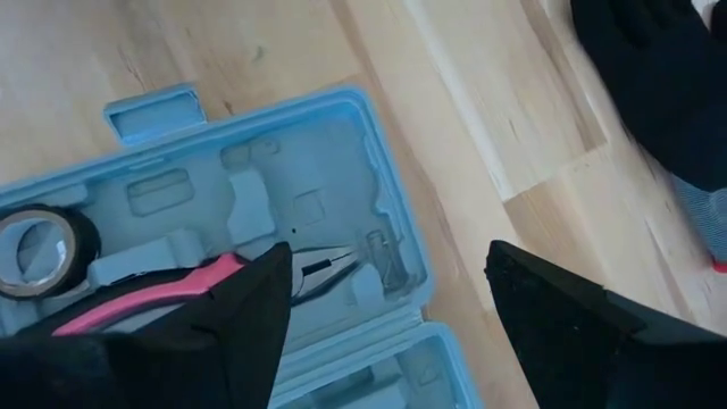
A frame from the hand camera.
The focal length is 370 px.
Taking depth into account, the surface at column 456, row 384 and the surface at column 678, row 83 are 23.2 cm apart.
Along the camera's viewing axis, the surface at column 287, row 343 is 18.4 cm out.
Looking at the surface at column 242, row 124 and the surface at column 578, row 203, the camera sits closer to the surface at column 242, row 124.
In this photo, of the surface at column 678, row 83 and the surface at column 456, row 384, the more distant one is the surface at column 678, row 83.
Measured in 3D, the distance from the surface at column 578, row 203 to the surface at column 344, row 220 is 15.1 cm.
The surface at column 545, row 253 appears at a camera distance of 22.7 cm.
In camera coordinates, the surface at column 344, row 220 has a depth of 20.2 cm.
